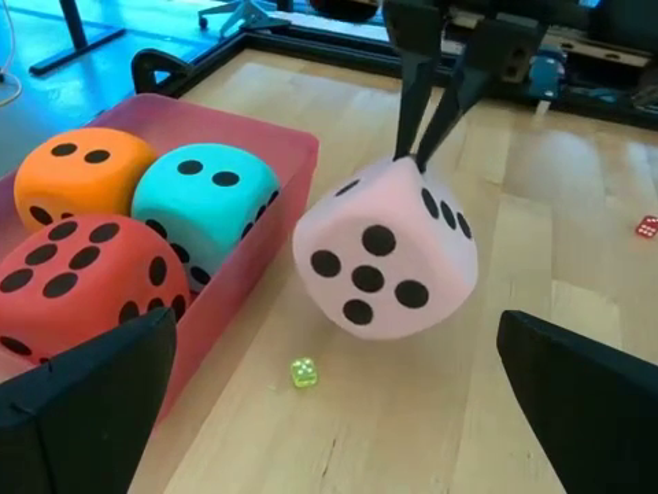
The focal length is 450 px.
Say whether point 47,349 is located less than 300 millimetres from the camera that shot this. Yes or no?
Yes.

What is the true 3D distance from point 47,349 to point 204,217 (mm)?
109 millimetres.

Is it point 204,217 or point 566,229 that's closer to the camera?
Point 204,217.

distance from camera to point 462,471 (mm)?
248 millimetres.

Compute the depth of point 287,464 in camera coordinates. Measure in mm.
242 millimetres.

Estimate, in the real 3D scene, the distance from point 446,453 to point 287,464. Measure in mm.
90 millimetres.

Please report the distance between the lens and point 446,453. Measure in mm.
254 millimetres.

